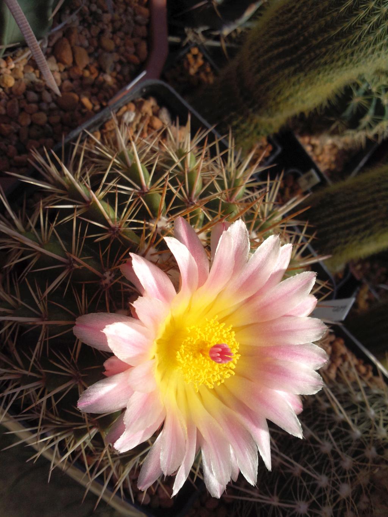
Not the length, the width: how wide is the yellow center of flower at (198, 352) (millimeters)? It measures about 22 mm.
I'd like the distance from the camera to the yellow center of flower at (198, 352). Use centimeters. Close to 16.1 cm.
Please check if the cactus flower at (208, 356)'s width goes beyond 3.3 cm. Yes
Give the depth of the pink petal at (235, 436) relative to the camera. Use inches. Depth: 6.0 in.
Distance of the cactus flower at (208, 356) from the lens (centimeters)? Estimated at 15.9 cm.
